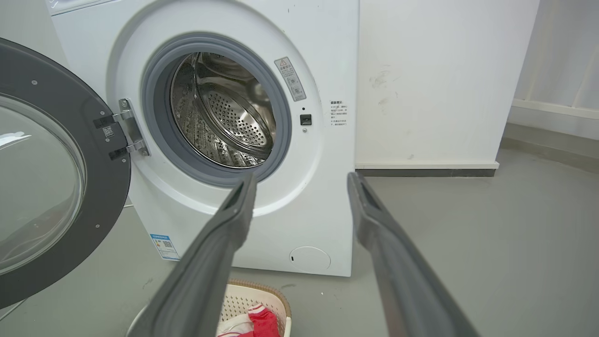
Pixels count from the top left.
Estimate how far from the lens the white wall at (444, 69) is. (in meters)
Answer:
Estimated at 0.875 m.
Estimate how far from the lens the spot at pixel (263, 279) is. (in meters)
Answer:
Estimated at 0.682 m.
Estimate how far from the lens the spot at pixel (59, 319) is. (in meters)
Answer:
Estimated at 0.626 m.
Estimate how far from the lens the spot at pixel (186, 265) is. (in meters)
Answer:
Estimated at 0.066 m.
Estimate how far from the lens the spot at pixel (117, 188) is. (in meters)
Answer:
Estimated at 0.512 m.
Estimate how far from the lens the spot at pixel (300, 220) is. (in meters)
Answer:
Estimated at 0.566 m.
